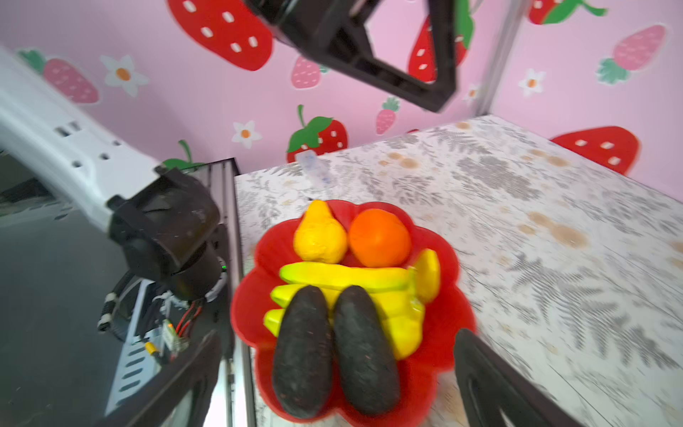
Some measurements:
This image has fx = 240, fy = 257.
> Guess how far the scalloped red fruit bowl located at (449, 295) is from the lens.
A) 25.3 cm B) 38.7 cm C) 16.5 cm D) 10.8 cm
A) 25.3 cm
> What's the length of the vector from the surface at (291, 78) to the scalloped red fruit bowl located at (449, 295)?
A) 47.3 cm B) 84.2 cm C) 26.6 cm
A) 47.3 cm
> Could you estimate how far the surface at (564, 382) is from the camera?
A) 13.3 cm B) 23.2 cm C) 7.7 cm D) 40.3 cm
B) 23.2 cm
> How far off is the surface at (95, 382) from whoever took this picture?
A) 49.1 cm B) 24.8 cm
B) 24.8 cm
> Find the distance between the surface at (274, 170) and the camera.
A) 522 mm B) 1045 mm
A) 522 mm
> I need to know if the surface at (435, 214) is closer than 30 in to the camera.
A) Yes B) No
A) Yes
